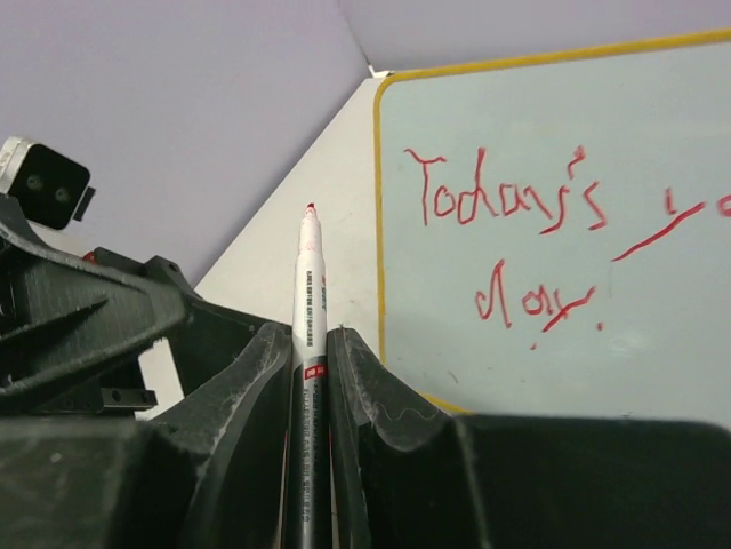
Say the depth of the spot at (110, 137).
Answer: 25.1 inches.
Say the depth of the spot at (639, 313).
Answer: 12.7 inches.
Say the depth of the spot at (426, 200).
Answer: 16.0 inches.
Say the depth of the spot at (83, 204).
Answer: 11.0 inches.
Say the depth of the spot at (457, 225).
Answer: 15.5 inches.
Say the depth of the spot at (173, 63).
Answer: 26.7 inches.
